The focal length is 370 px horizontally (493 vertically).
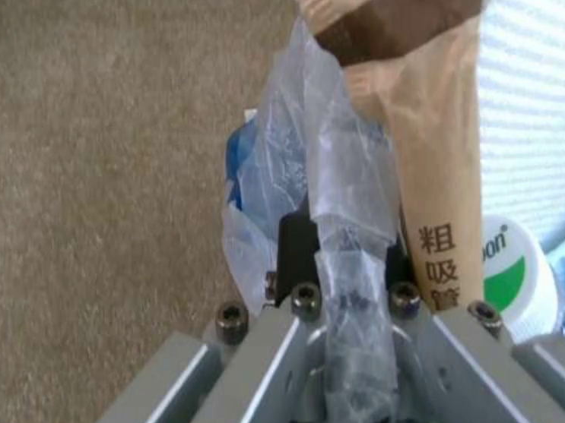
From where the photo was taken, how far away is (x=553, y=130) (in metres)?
0.15

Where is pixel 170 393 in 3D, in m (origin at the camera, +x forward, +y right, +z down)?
(0.073, -0.022, 0.027)

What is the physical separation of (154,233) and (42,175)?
119 millimetres

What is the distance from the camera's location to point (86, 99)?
16.24 inches

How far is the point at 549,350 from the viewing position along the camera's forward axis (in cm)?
7.4

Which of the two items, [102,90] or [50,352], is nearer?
[50,352]

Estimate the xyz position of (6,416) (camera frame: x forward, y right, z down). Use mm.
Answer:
(317, -231, 129)

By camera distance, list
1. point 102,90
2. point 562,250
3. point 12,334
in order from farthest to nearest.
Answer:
point 102,90
point 12,334
point 562,250

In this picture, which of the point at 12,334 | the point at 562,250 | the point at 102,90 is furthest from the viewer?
the point at 102,90

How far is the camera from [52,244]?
363 mm

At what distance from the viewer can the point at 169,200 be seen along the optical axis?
401 millimetres

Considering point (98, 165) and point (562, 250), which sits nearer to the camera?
point (562, 250)

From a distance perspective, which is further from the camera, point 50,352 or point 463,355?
point 50,352

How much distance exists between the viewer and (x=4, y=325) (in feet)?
1.10

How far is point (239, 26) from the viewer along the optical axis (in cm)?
48.9

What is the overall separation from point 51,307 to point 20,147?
13.2cm

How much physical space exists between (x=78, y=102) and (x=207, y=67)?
0.479ft

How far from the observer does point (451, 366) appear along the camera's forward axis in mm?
80

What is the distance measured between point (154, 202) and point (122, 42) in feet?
0.52

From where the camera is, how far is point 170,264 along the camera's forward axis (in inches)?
15.04

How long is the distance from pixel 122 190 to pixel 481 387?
38.4 cm

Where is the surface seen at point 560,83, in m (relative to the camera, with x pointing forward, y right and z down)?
(0.143, 0.112, -0.039)

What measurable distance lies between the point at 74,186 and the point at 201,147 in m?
0.13
